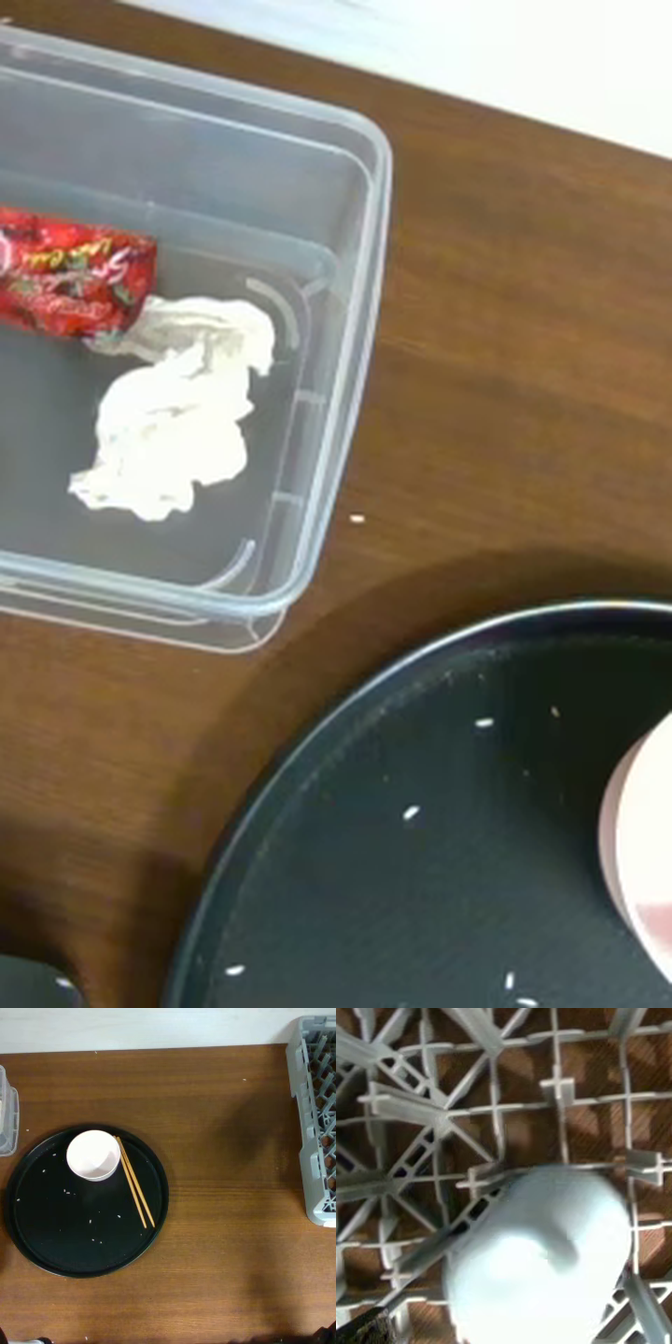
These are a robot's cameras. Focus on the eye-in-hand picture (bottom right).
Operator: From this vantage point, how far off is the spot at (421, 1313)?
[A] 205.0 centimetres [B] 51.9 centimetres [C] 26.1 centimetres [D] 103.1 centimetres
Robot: C
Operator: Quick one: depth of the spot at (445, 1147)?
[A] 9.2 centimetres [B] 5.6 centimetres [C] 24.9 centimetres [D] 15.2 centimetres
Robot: C
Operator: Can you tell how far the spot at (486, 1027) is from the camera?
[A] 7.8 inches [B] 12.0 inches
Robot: A
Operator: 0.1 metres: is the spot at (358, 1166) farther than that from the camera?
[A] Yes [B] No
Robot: A
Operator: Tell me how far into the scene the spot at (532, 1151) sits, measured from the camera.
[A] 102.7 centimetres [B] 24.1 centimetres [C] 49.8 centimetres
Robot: B
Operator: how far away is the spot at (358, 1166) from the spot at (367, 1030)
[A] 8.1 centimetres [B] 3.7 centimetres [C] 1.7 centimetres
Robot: A
